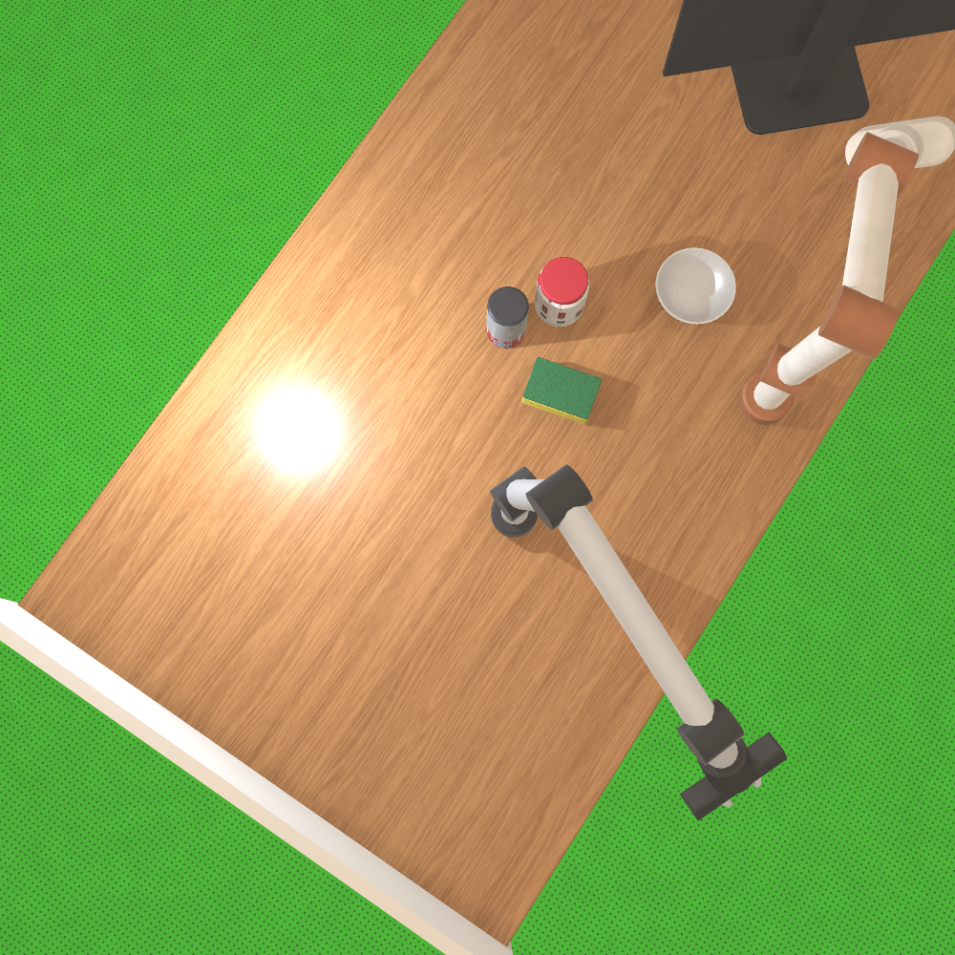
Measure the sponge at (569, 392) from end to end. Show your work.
Real span ≈ 11.0 cm
Opposite edges: (529, 379), (593, 401)
Span in the image = √((593 - 529)² + (401 - 379)²) = 68 px
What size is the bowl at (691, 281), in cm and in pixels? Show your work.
Real span ≈ 13.1 cm
Opposite edges: (668, 258), (723, 313)
Span in the image = √((723 - 668)² + (313 - 258)²) = 78 px
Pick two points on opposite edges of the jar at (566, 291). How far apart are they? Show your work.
Real span ≈ 8.0 cm
Opposite edges: (537, 286), (587, 296)
Span in the image = √((587 - 537)² + (296 - 286)²) = 51 px
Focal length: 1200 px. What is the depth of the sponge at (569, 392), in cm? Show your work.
Depth = focal length × real span / span in the image = 1200 × 11.0 / 68 = 194.1 cm
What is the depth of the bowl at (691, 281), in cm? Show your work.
Depth = focal length × real span / span in the image = 1200 × 13.1 / 78 = 201.5 cm
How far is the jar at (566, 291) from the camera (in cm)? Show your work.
Depth = focal length × real span / span in the image = 1200 × 8.0 / 51 = 188.2 cm
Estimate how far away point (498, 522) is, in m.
1.916
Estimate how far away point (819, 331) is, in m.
1.418
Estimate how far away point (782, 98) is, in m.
2.093
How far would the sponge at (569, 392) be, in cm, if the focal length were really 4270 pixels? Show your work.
Depth = focal length × real span / span in the image = 4270 × 11.0 / 68 = 690.7 cm
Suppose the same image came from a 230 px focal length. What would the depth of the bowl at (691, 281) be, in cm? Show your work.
Depth = focal length × real span / span in the image = 230 × 13.1 / 78 = 38.6 cm
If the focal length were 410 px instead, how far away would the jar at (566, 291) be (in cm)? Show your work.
Depth = focal length × real span / span in the image = 410 × 8.0 / 51 = 64.3 cm
